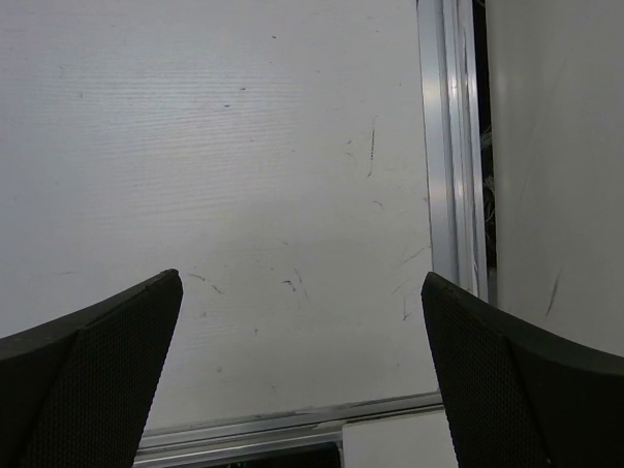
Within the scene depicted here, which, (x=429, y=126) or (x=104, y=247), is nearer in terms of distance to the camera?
(x=104, y=247)

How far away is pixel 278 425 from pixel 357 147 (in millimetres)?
286

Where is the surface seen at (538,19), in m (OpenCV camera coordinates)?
(0.211, -0.200, 0.369)

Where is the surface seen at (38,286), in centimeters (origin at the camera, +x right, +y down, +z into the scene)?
(-24.7, 4.8, 36.5)

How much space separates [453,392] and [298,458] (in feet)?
1.125

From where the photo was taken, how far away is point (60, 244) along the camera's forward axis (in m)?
0.365

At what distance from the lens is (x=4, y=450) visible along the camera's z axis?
0.069 meters

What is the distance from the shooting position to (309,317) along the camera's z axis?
39.9 cm

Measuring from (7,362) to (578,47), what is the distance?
0.413 m

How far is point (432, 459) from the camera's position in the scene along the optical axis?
0.422 metres

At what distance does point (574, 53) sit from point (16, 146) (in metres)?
0.485

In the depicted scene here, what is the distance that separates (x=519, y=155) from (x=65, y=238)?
1.455 ft

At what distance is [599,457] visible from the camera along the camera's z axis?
59 mm

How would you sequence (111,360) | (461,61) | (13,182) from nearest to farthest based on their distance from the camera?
(111,360) < (13,182) < (461,61)

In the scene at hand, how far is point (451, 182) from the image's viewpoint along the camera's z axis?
420mm

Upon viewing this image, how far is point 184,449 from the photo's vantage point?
1.282 feet

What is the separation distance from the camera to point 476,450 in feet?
0.320

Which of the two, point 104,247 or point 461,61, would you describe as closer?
point 104,247

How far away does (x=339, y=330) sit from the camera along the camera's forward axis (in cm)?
40.4

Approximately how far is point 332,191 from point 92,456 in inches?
12.76

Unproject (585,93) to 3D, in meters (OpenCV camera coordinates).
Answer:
(0.222, -0.114, 0.321)

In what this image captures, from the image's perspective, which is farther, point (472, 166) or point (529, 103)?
point (472, 166)

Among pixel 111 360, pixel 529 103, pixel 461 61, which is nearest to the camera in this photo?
pixel 111 360
